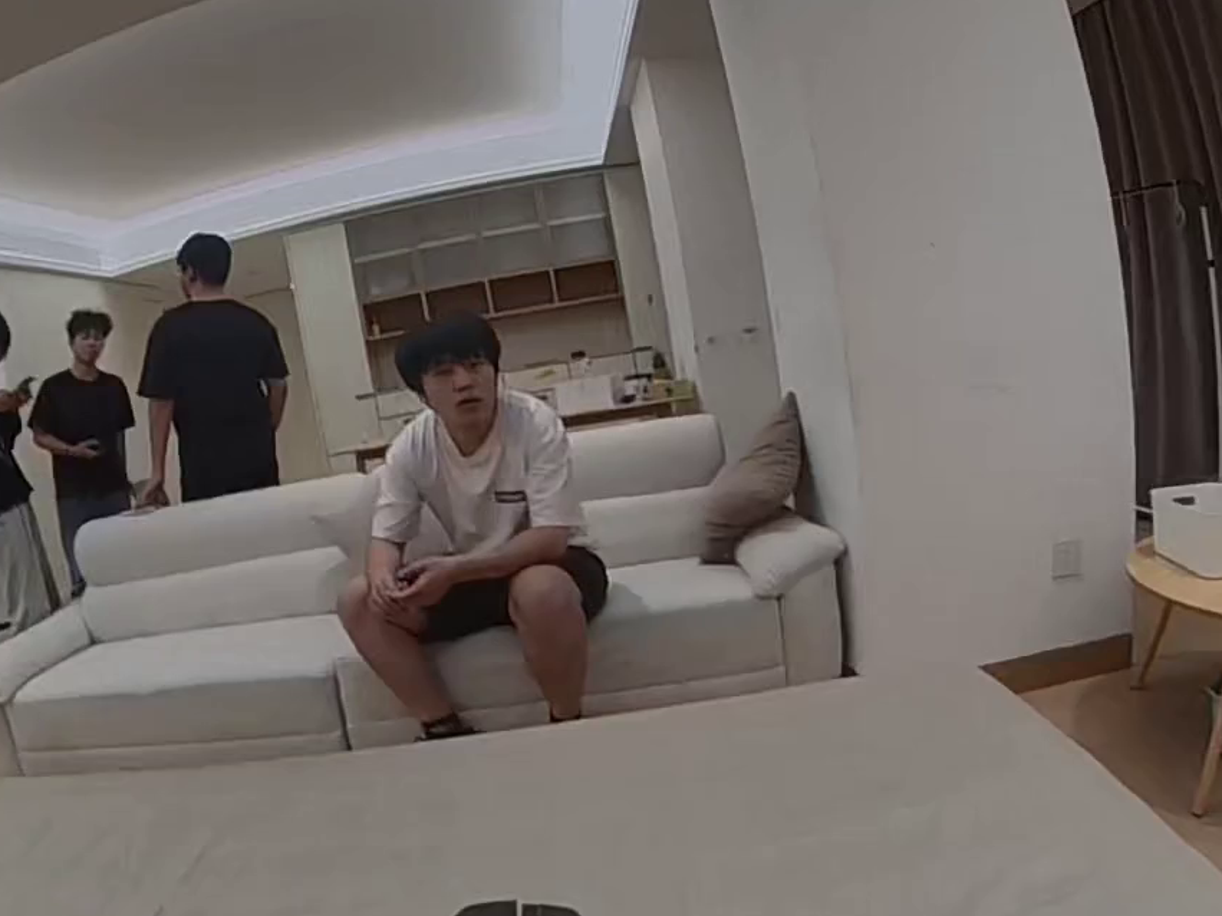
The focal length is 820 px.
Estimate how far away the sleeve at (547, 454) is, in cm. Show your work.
Physical span ≈ 28.3 cm
Edge pixels: (540, 405), (558, 526)
Span in the image = sqrt((558 - 540)^2 + (526 - 405)^2) = 122 px
Depth = focal length * physical span / span in the image = 820 * 28.3 / 122 = 190.2 cm
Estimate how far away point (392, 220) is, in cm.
566.7
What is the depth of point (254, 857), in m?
0.929
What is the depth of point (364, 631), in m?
1.941
